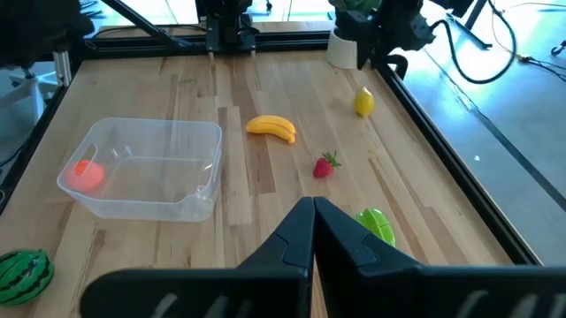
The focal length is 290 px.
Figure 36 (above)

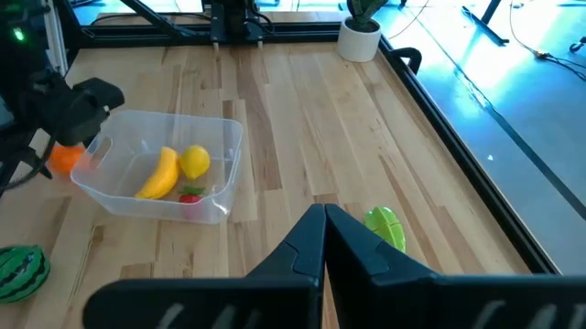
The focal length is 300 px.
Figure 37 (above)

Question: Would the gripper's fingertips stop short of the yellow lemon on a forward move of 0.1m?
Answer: yes

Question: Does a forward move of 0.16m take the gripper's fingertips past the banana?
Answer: no

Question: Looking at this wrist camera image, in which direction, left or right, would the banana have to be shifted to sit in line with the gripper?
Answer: right

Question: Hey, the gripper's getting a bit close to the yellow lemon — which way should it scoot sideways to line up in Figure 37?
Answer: left

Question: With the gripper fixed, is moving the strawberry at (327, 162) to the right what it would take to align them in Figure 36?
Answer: no

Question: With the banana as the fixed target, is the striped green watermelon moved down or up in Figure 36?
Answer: up

